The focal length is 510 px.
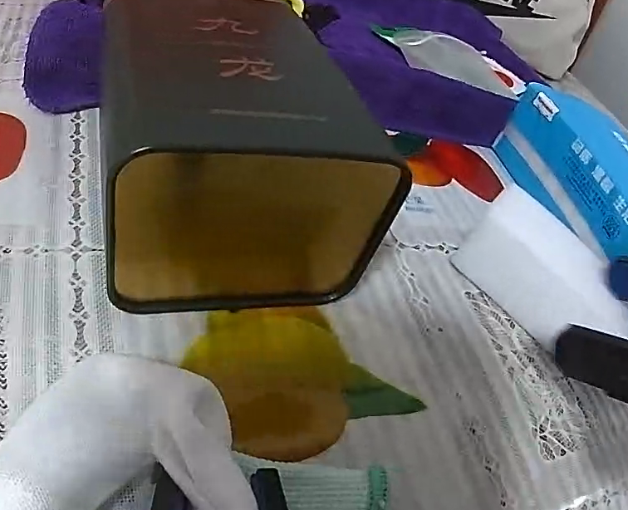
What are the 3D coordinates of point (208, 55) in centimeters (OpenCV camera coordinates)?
(-2.9, -6.1, 14.3)

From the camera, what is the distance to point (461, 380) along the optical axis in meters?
0.173

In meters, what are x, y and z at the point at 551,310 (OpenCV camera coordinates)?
(0.098, 0.018, 0.192)

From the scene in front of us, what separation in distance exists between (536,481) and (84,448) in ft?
0.479

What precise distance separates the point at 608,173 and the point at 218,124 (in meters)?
0.204

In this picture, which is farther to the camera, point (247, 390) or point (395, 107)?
point (395, 107)

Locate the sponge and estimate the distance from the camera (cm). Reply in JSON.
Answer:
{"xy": [530, 269], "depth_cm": 19.2}

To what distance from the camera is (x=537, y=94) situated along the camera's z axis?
26.9 centimetres

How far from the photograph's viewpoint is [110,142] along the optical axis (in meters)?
0.117

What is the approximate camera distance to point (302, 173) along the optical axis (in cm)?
12.7

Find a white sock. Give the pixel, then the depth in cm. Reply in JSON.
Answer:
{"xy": [73, 443], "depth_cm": 9.6}

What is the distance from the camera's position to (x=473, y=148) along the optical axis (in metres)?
0.303

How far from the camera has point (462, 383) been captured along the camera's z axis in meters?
0.172

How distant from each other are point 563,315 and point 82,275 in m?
0.180

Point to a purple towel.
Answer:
(389, 53)

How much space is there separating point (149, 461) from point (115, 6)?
0.517 ft

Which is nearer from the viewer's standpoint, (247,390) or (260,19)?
(247,390)

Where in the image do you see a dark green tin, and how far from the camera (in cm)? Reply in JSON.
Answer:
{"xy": [239, 136], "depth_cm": 11.8}

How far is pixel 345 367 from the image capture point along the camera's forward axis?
0.526ft

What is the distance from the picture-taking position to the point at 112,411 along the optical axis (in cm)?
10.1

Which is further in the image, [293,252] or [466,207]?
[466,207]
